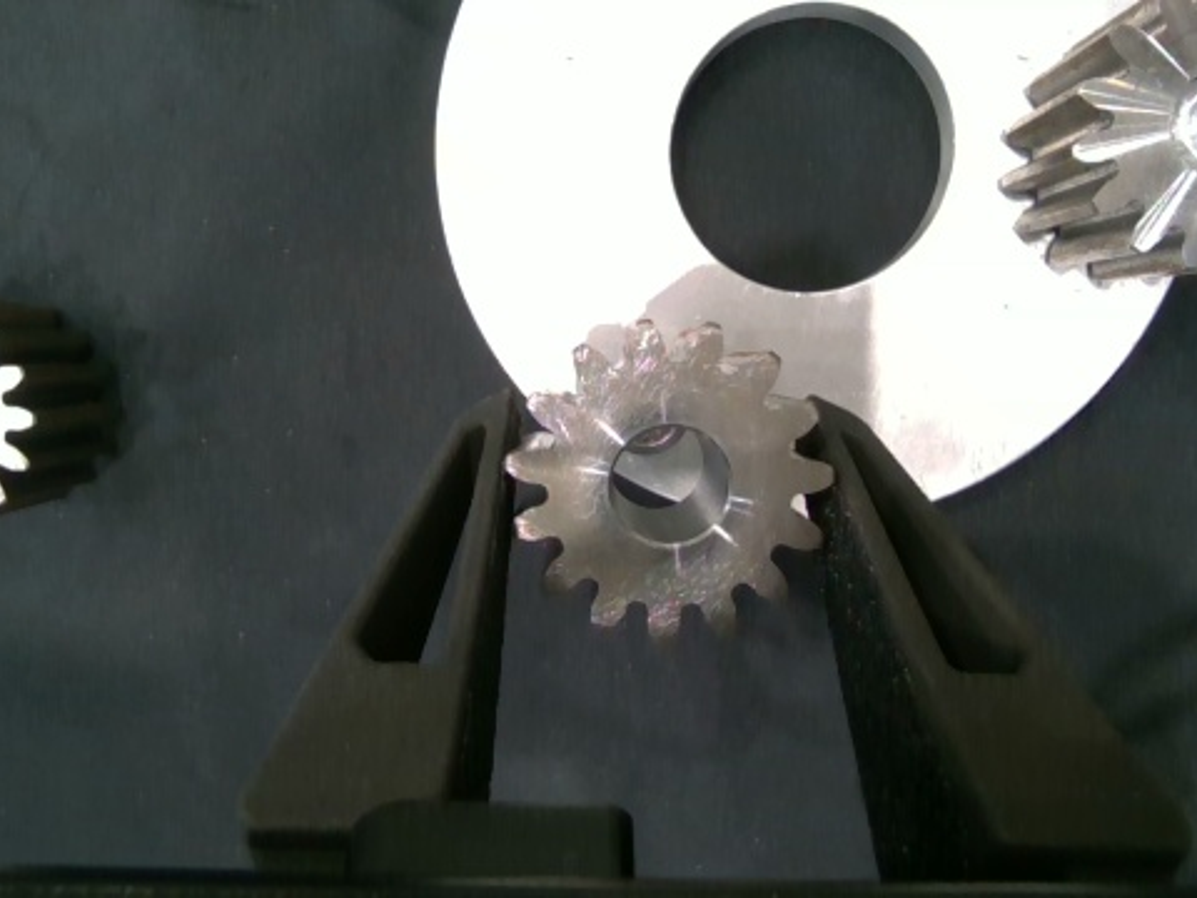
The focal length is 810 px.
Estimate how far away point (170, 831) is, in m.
0.182
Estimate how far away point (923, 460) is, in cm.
15.0
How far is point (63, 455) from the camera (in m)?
0.156
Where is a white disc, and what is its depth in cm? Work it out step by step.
Pixel: (968, 347)
Edges: (450, 248), (1041, 248)
Span in the image = 1041 - 450 = 591 px
Real span ≈ 10.7 cm
Depth = focal length · real span / span in the image = 810 · 10.7 / 591 = 14.7 cm
